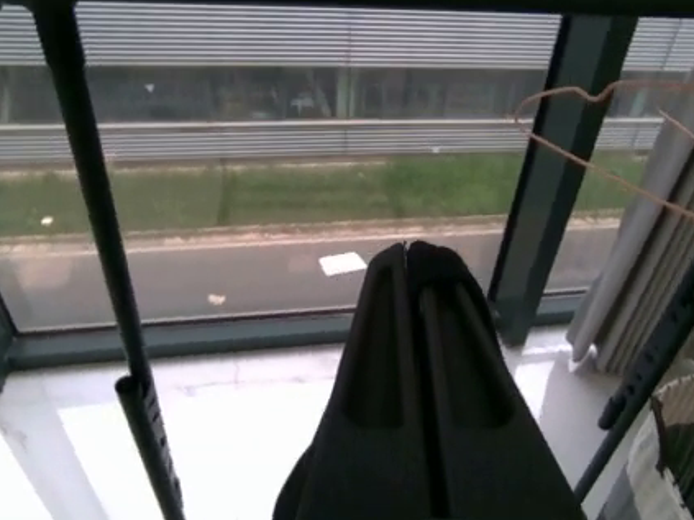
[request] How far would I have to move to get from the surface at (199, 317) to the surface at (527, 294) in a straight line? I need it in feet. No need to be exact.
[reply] That's roughly 3 ft.
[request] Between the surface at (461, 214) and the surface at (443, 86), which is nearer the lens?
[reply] That would be the surface at (443, 86).
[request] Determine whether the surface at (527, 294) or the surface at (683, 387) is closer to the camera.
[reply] Pretty sure it's the surface at (683, 387).
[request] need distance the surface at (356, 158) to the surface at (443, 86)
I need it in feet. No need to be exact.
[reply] 1 ft or so.
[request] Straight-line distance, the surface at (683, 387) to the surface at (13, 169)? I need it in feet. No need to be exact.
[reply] My estimate is 5 ft.
